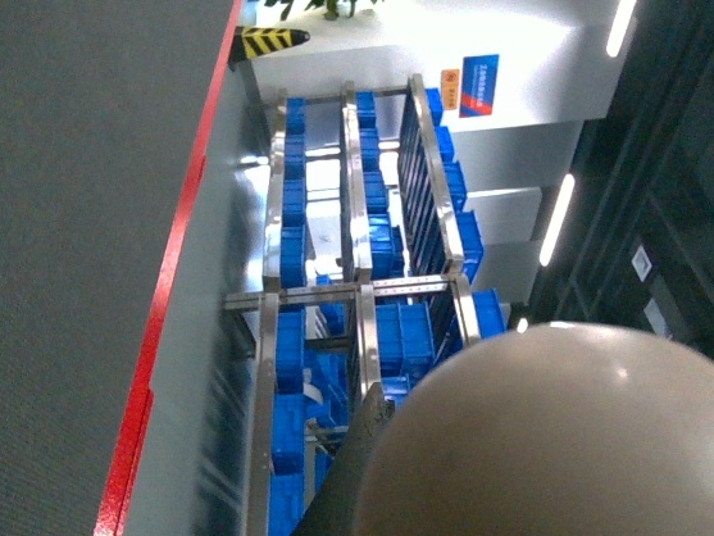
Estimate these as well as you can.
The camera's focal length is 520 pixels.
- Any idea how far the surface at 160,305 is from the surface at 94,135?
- 13.9 cm or so.
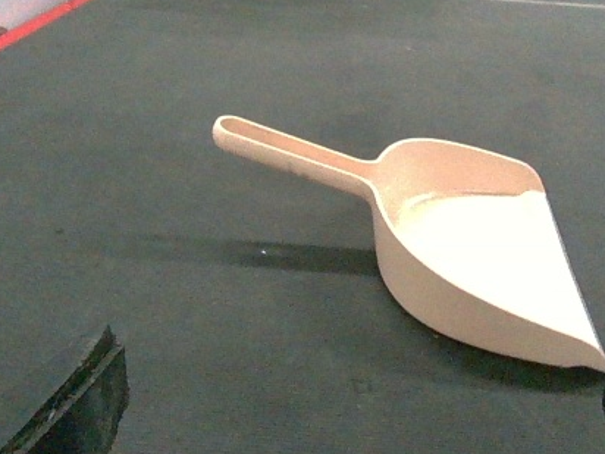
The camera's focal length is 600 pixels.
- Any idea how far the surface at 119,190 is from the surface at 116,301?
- 16.0 cm or so.
